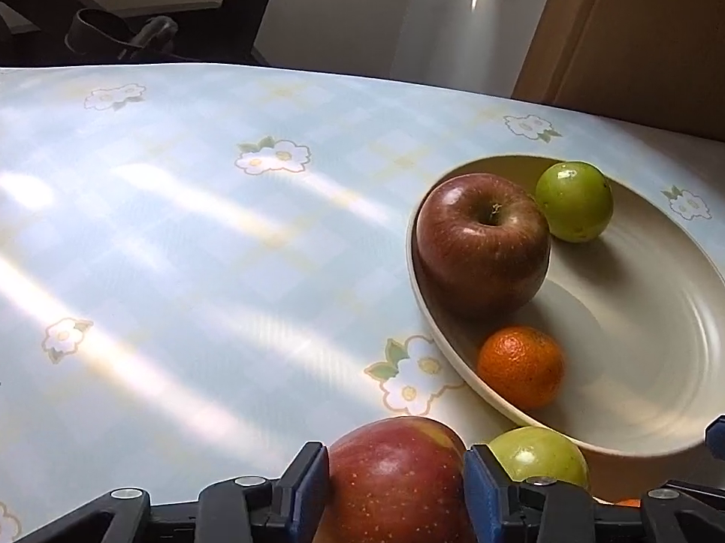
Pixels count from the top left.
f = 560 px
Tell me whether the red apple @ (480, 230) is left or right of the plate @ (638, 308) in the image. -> left
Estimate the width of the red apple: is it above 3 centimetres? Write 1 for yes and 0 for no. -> 1
